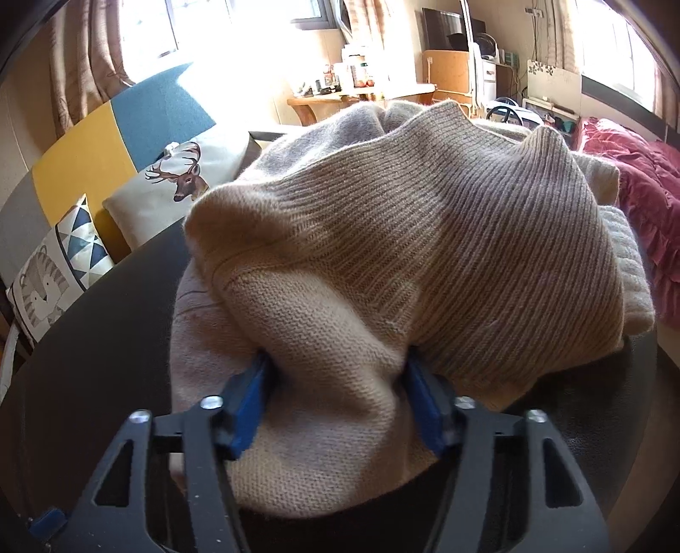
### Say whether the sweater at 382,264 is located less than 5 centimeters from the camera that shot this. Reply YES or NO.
NO

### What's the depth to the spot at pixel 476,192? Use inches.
Approximately 4.6 inches

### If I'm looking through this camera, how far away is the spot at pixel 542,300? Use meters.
Approximately 0.091 meters

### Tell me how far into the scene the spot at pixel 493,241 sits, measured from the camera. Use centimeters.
Approximately 10.5 centimeters

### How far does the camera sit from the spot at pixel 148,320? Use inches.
Approximately 7.9 inches

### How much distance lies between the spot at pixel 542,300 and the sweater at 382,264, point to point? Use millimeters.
Approximately 78 millimeters

